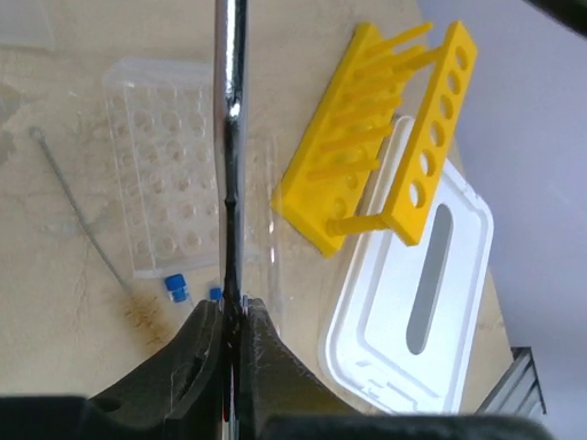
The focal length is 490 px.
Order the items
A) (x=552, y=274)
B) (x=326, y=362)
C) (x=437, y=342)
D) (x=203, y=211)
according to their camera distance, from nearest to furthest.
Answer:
(x=203, y=211) → (x=326, y=362) → (x=437, y=342) → (x=552, y=274)

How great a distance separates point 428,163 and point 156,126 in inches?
8.42

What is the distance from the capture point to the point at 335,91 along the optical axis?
0.454 metres

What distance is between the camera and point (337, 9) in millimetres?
487

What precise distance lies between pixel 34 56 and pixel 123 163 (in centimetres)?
8.0

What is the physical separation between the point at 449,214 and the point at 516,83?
0.172m

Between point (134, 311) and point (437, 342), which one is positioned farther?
point (437, 342)

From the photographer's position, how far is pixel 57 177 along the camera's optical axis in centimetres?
28.3

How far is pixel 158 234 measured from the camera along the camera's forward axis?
32.5cm

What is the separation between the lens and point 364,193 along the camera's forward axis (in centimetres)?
46.9

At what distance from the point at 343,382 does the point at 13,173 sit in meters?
0.303

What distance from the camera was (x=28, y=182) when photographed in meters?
0.271

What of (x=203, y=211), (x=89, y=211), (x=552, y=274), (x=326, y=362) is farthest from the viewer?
(x=552, y=274)

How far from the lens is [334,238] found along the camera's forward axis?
0.427 meters

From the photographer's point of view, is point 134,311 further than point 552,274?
No

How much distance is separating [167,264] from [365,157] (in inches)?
8.79

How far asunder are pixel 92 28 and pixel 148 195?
11.3 centimetres

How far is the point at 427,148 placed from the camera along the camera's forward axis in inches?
15.71

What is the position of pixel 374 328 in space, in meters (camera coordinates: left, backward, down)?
(-0.072, -0.450, 0.098)

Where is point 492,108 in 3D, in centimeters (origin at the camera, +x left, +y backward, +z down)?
(-23.6, -60.5, -13.3)

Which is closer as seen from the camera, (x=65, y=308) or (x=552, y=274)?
(x=65, y=308)

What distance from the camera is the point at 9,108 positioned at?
10.56 inches

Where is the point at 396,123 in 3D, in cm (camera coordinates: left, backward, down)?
(-10.6, -52.4, -10.1)
